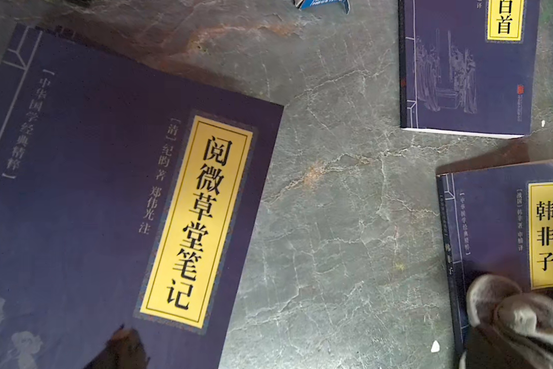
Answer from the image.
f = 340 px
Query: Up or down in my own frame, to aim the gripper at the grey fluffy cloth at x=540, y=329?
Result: In the tool frame, pointing straight at the grey fluffy cloth at x=540, y=329 requires the gripper to move down.
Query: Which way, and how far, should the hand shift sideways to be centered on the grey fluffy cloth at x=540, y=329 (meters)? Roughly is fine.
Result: For the grey fluffy cloth: 0.17 metres to the right.
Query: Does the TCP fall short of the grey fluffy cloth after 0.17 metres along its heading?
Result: no
